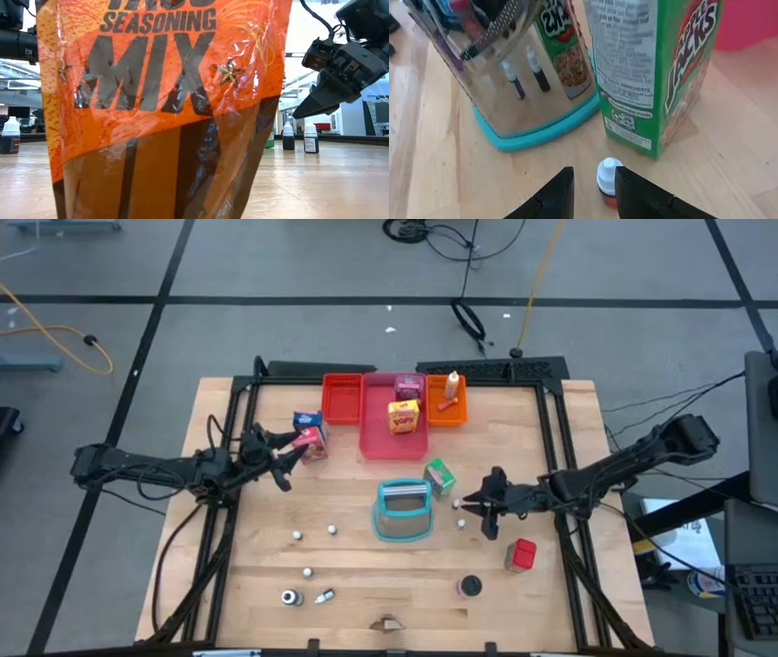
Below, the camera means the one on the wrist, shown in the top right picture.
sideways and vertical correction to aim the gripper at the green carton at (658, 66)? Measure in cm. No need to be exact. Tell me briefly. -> Approximately 3 cm right and 5 cm up.
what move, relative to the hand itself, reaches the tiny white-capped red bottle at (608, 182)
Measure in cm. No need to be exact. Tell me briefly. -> 1 cm right, 1 cm down and 2 cm forward in the hand's frame.
